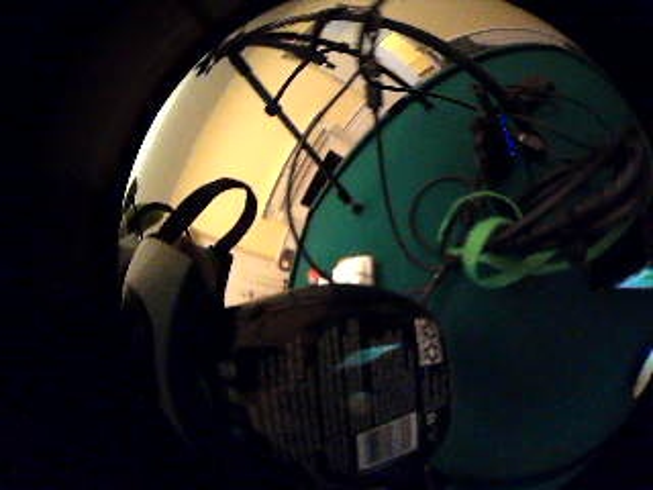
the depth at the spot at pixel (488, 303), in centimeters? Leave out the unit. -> 15.1
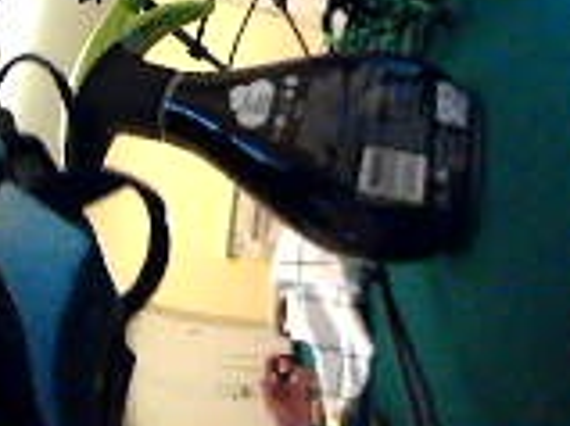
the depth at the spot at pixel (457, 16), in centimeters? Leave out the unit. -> 15.6
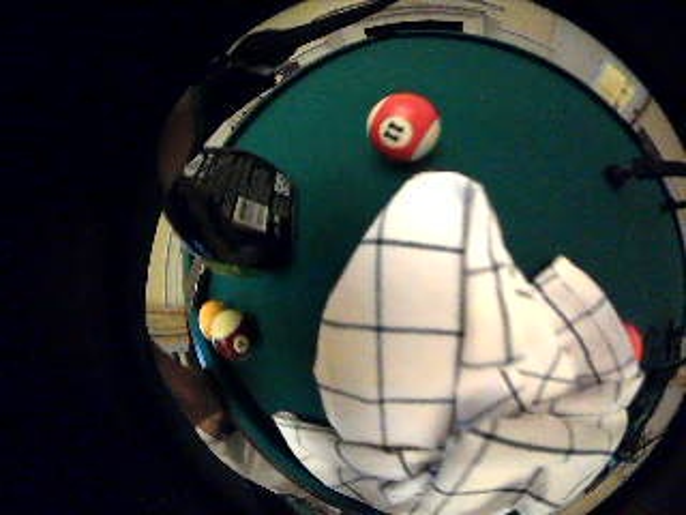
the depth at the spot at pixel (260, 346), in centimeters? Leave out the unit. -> 14.5
